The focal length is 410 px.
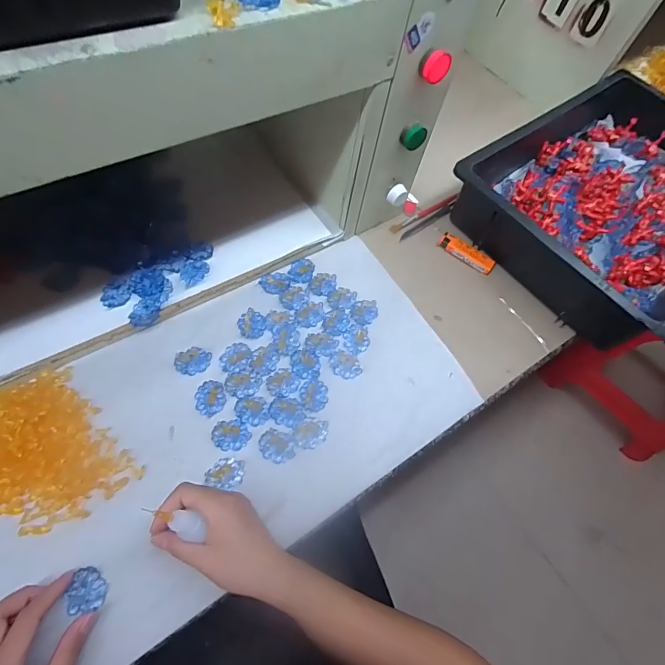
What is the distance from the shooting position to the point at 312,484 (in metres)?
0.406

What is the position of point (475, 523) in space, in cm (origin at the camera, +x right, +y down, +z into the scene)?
(36.4, 48.7, 103.8)

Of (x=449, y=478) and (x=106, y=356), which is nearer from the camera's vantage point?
(x=106, y=356)

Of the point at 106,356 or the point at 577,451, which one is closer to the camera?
the point at 106,356

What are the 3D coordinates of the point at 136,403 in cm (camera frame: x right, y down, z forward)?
(-20.3, 7.4, 42.2)

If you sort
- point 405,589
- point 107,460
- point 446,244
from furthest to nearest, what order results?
point 405,589 > point 446,244 > point 107,460

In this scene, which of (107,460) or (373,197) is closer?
(107,460)

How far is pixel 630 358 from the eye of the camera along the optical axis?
1506mm

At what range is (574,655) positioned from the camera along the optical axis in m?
1.079

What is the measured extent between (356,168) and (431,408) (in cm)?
28.0

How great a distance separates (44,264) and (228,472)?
0.299 meters

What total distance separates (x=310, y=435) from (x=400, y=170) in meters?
0.336

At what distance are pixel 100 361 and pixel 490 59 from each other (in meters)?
0.861

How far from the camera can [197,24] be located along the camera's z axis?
0.256m

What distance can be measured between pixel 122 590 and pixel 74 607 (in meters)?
0.035

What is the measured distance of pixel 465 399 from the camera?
46.2cm

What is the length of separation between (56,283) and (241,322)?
0.684ft

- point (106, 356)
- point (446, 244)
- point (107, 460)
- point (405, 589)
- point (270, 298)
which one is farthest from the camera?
point (405, 589)

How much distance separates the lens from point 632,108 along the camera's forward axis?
0.693 m

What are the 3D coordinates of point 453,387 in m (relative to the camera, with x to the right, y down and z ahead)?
(0.139, 0.063, 0.467)

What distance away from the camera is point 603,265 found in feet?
1.909

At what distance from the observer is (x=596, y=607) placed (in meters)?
1.071

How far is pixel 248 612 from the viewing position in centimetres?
34.9
